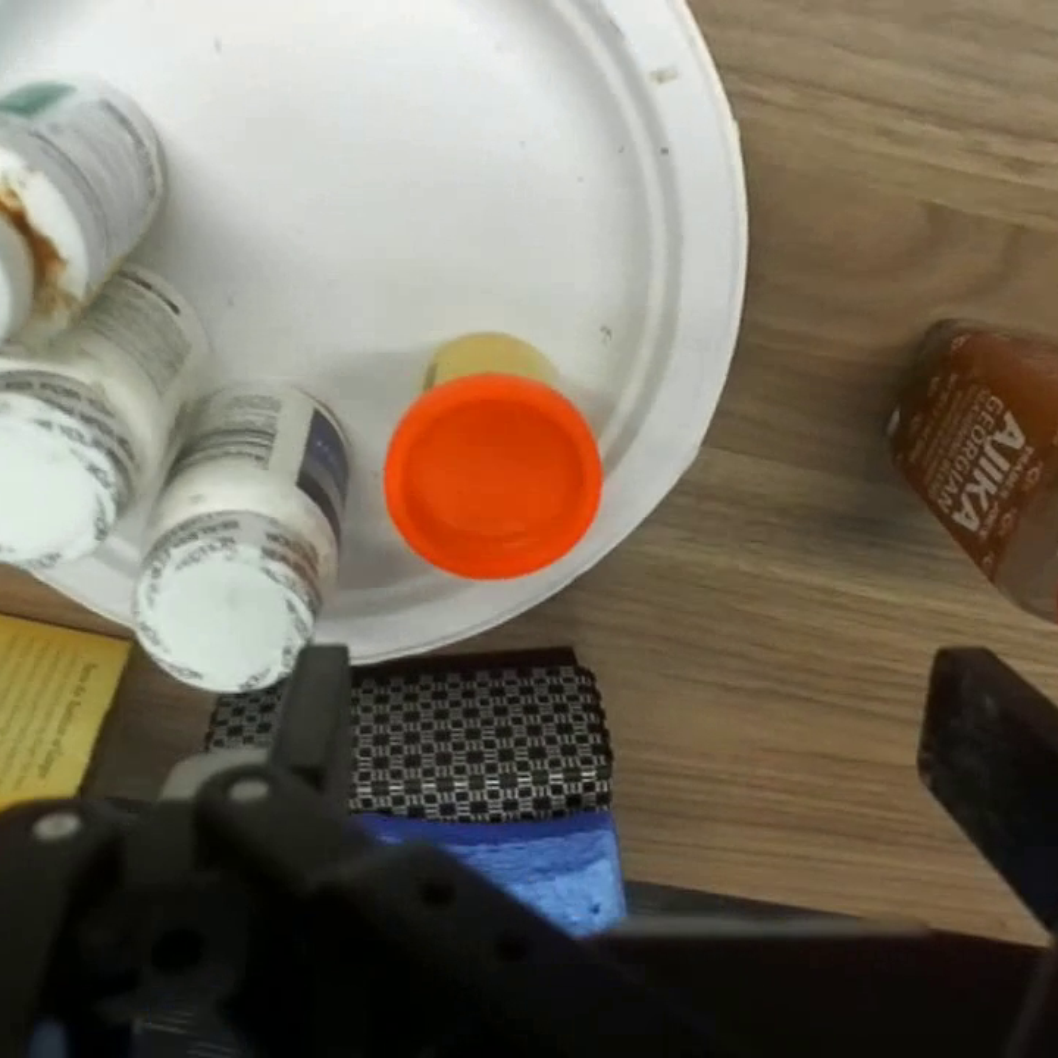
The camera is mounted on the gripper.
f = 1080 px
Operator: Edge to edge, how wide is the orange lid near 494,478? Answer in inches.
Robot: 2.0 inches.
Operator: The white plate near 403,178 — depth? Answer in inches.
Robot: 10.5 inches.
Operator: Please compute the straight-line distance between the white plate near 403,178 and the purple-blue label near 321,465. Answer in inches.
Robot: 2.9 inches.
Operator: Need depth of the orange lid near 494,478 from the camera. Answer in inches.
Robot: 9.8 inches.
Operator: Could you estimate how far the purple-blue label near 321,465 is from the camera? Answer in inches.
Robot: 10.6 inches.
